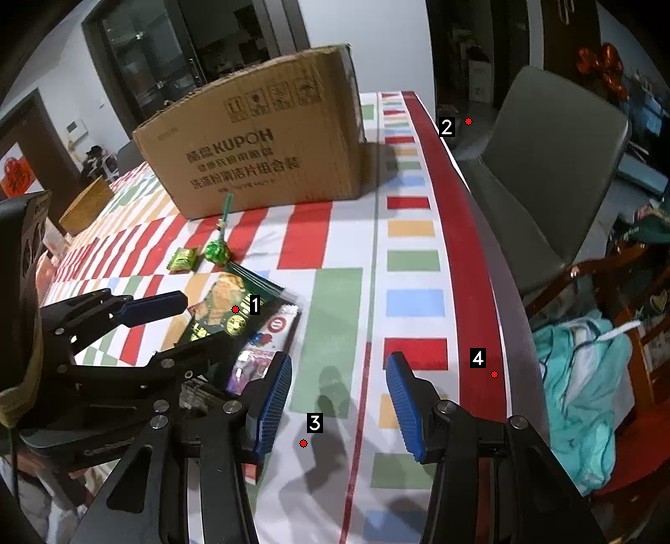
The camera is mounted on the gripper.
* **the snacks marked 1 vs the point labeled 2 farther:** The point labeled 2
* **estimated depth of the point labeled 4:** 13.5 centimeters
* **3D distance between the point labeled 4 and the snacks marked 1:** 17.9 centimeters
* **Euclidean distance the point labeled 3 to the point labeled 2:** 284.8 centimeters
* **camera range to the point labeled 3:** 13.5 centimeters
